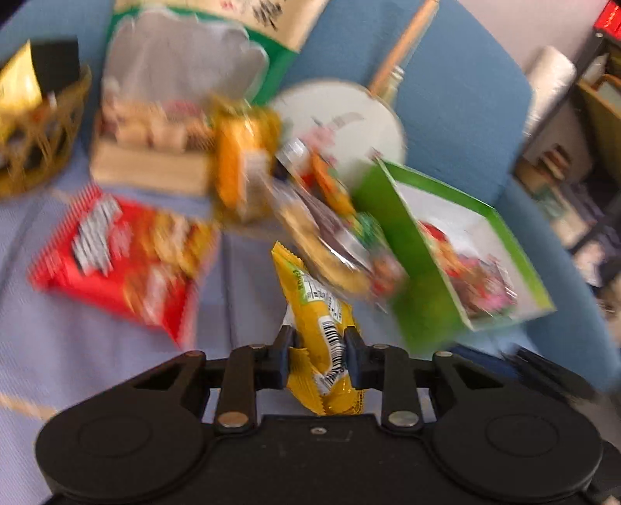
1. Let me know the depth of the point at <417, 154>.
Its depth is about 35.1 cm.
2. Now determine: the yellow snack packet at pixel <324, 330> or the point at <498, 402>, which is farther from the camera?
The yellow snack packet at pixel <324, 330>.
3. From this vantage point, how far off is the red snack bag at pixel <120, 260>?
Somewhere near 13.7 cm.
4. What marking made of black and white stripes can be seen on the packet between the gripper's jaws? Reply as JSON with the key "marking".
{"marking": "barcode"}
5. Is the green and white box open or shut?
The green and white box is open.
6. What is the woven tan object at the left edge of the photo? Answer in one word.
Basket
